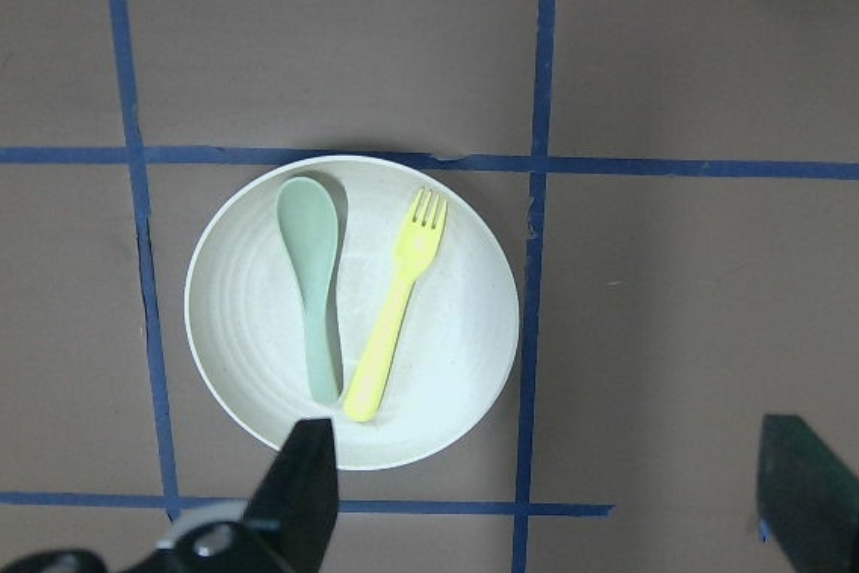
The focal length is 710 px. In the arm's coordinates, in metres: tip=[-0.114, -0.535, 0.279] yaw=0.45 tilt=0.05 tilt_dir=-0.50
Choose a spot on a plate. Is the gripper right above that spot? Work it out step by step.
Plate: pixel (451, 357)
Where the gripper would land: (510, 216)
Error right in the picture: about -0.039 m
Error up in the picture: about -0.091 m
Picture right, in the arm's axes = (cos(yaw), sin(yaw)) = (cos(0.45), sin(0.45)) = (0.900, 0.435)
Picture up, in the arm's axes = (-sin(yaw), cos(yaw)) = (-0.435, 0.900)
Move = error right * picture right + error up * picture up = -0.039 * (0.900, 0.435) + (-0.091) * (-0.435, 0.900) = (0.004, -0.099) m
New position = tip + move = (-0.114, -0.535) + (0.004, -0.099) = (-0.110, -0.634) m
Length of the move = sqrt(0.004^2 + (-0.099)^2) = 0.099 m
Lined up (within 0.02 m)? 0.099 >= 0.02, so no
